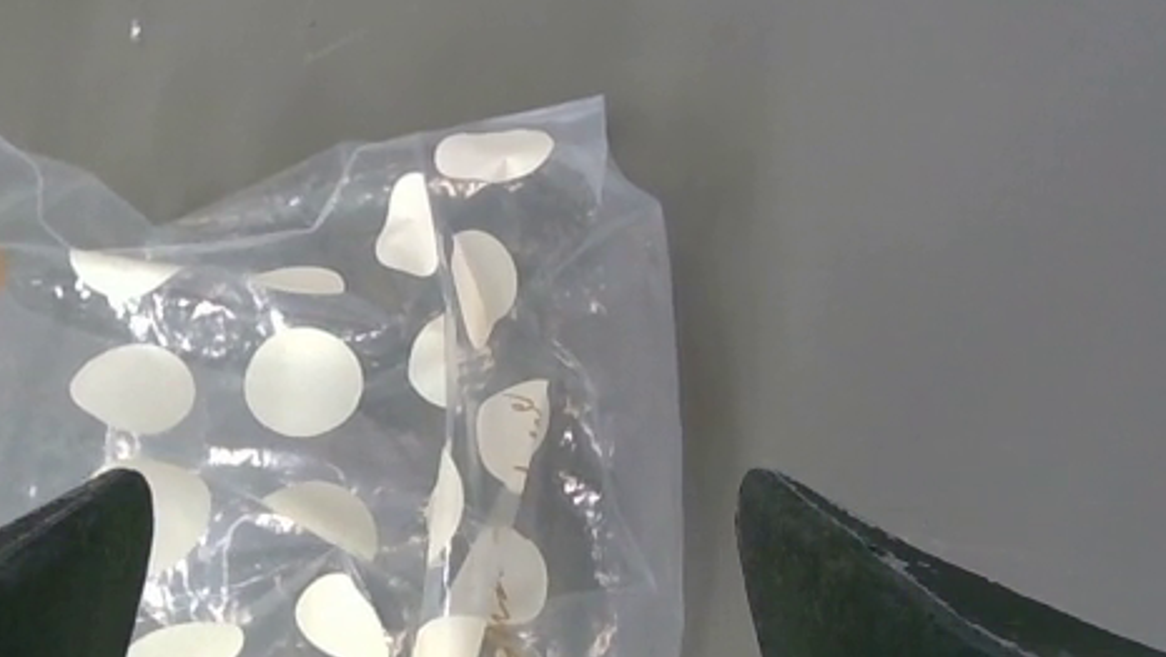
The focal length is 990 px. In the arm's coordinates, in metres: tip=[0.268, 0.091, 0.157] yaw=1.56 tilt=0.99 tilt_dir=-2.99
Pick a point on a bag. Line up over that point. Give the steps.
Bag: pixel (384, 377)
Going straight down, the gripper lands at: (533, 476)
Error right in the picture ≈ -0.040 m
Error up in the picture ≈ 0.025 m
Picture right, in the arm's axes = (cos(yaw), sin(yaw)) = (cos(1.56), sin(1.56)) = (0.011, 1.000)
Picture up, in the arm's axes = (-sin(yaw), cos(yaw)) = (-1.000, 0.011)
Move = error right * picture right + error up * picture up = -0.040 * (0.011, 1.000) + 0.025 * (-1.000, 0.011) = (-0.025, -0.040) m
Target = tip + move = (0.268, 0.091) + (-0.025, -0.040) = (0.243, 0.051) m
Distance to move = sqrt((-0.025)^2 + (-0.040)^2) = 0.047 m
Lined up before the move (within 0.02 m)? 0.047 >= 0.02, so no
